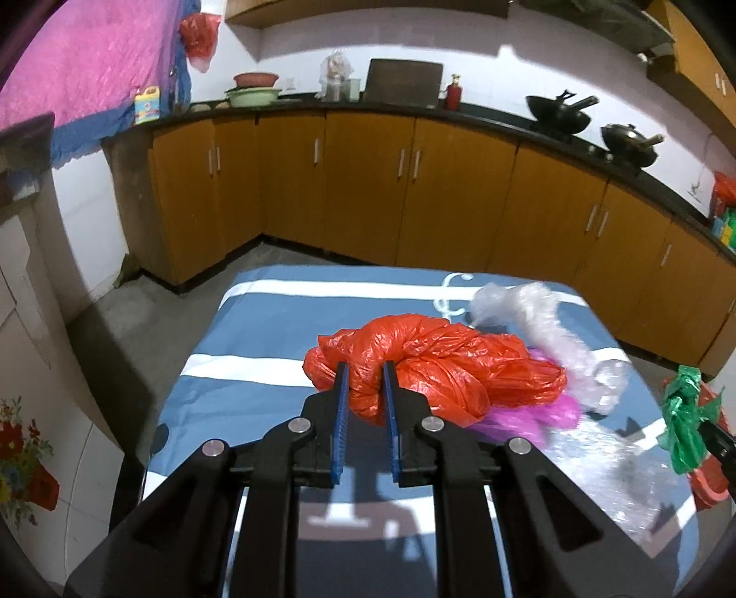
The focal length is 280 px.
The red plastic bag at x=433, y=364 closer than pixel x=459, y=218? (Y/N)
Y
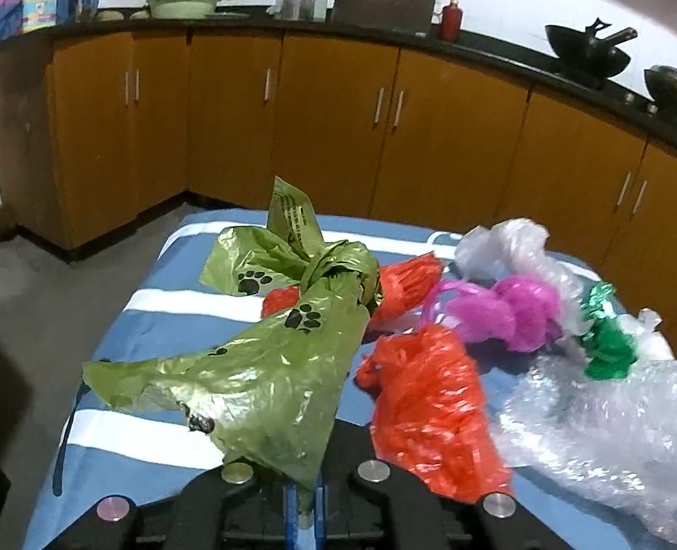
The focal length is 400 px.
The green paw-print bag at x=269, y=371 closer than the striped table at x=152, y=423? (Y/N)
Y
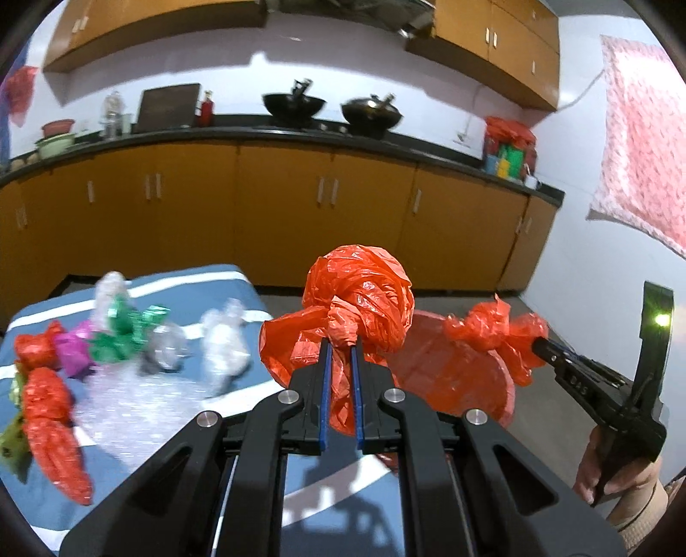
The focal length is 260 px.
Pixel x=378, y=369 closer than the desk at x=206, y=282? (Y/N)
Y
